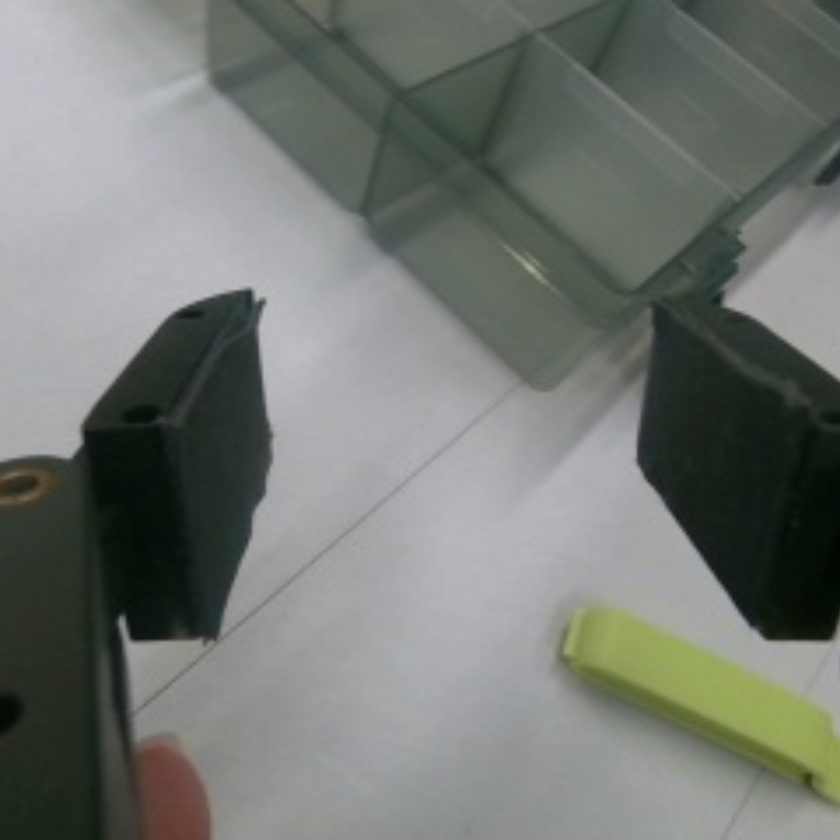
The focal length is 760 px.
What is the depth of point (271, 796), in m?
0.13
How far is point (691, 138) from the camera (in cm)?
21.3
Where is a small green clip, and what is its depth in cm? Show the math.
Location: (631, 656)
Endpoints: (701, 732), (733, 666)
Size in pixels = √((733 - 701)² + (732 - 666)²) = 73 px
Physical size ≈ 1.4 cm
Distance = focal length × physical size / size in pixels = 760 × 1.4 / 73 = 14.6 cm
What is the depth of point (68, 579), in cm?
6.4
